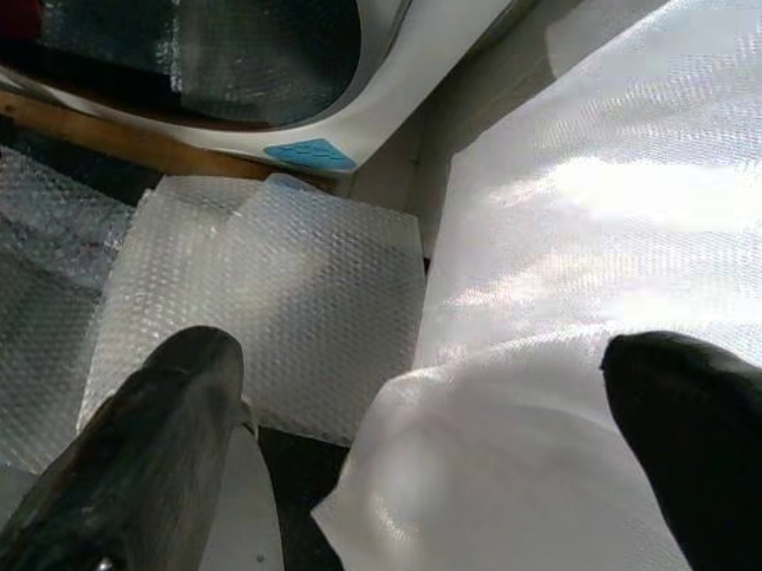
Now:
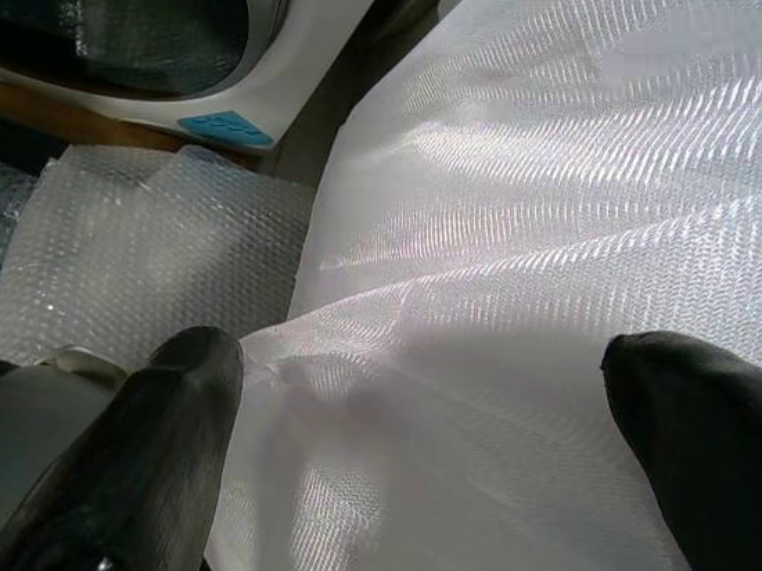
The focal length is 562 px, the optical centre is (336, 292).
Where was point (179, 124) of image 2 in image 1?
[265, 152]
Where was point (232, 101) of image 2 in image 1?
[322, 130]
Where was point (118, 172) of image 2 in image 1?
[210, 200]
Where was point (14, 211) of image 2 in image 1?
[113, 240]
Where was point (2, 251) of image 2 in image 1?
[102, 278]
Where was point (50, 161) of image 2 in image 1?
[147, 192]
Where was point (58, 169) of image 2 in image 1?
[155, 200]
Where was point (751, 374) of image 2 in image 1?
on the gripper
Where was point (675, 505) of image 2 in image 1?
on the gripper
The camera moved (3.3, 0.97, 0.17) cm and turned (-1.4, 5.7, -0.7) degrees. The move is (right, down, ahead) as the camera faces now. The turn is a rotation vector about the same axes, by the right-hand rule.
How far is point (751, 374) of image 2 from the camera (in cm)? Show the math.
Match in image 1: it moves with the camera, so can't triangulate
Estimated depth ≈ 7.3 cm
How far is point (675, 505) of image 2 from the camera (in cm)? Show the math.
Match in image 1: it moves with the camera, so can't triangulate
Estimated depth ≈ 8.4 cm
